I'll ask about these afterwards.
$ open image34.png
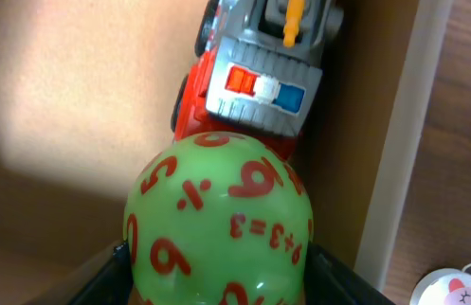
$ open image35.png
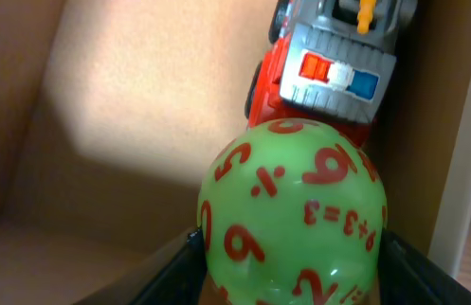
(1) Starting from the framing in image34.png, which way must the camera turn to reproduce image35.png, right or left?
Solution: Left
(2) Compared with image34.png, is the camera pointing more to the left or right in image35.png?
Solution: Left
